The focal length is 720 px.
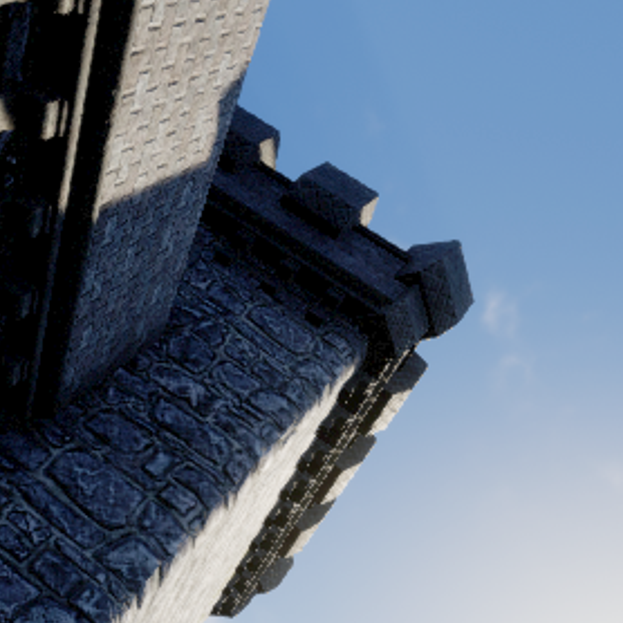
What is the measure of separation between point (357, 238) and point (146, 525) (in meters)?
8.43

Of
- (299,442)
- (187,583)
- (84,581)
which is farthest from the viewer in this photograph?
(299,442)

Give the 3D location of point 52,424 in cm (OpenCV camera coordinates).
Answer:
(-334, 147, 883)

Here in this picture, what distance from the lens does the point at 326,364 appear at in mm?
12215

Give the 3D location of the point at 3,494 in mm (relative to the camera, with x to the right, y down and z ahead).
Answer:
(-3565, 2098, 7723)

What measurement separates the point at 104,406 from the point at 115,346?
0.84 metres

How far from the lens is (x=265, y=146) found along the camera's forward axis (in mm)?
15910

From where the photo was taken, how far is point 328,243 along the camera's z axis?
14.5 meters

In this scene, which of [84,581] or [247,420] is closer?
[84,581]

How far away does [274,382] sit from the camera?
37.0 ft

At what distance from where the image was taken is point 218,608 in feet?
56.7

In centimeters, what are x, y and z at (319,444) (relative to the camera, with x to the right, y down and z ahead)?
(12, 284, 1473)

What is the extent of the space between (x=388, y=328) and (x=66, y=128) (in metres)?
7.80

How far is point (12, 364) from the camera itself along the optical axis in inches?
308

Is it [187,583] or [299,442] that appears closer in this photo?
[187,583]

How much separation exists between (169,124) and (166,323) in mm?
4106

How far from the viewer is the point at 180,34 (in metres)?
7.29

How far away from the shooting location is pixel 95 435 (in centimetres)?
896

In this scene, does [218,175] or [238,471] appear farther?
[218,175]

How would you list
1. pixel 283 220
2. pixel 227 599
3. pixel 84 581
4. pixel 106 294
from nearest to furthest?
pixel 84 581 < pixel 106 294 < pixel 283 220 < pixel 227 599

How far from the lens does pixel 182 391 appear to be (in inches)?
405

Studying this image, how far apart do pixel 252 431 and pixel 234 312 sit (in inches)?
108

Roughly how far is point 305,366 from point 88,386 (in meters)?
3.78
